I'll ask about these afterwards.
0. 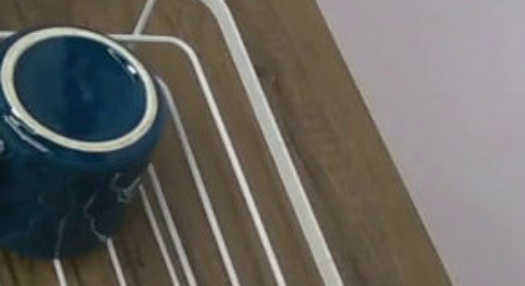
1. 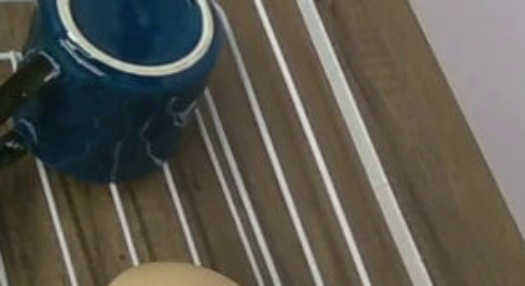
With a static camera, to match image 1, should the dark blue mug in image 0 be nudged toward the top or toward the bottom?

Toward the top.

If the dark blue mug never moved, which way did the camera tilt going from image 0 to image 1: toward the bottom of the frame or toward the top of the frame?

Toward the bottom of the frame.

